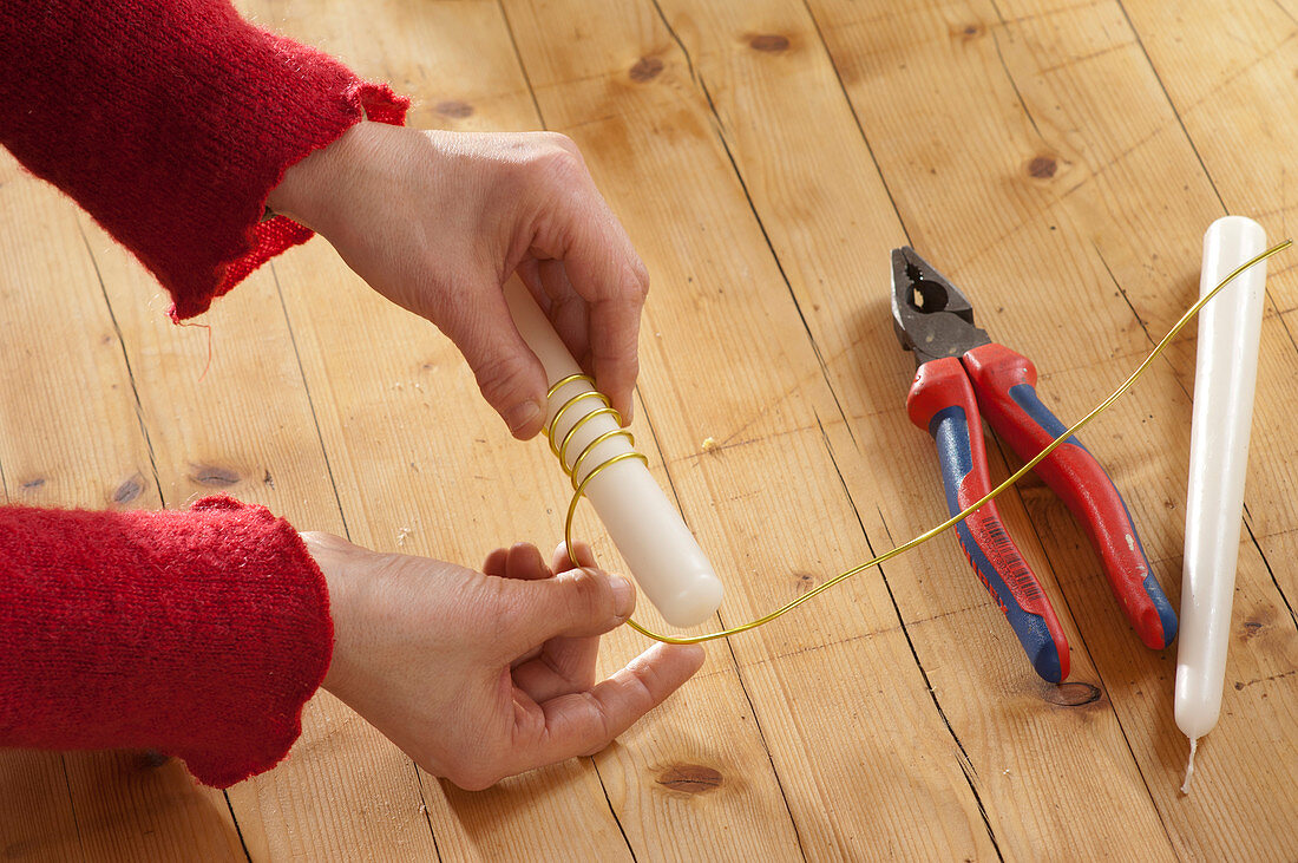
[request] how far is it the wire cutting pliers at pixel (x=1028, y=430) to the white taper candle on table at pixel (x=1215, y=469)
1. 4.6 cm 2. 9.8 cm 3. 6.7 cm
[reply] 3. 6.7 cm
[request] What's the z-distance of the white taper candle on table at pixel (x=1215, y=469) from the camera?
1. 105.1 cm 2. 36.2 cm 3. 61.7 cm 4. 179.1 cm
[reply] 3. 61.7 cm
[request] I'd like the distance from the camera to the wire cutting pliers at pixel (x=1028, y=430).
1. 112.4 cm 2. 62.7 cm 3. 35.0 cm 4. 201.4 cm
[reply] 2. 62.7 cm
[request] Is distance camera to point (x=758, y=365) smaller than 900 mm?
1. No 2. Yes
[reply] 2. Yes
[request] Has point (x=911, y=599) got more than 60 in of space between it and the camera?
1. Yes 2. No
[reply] 2. No
